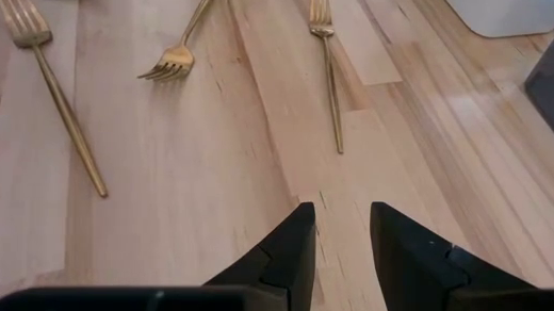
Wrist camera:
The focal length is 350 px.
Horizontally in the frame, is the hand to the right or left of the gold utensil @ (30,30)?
Right.
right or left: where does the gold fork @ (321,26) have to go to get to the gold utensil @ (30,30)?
Left.
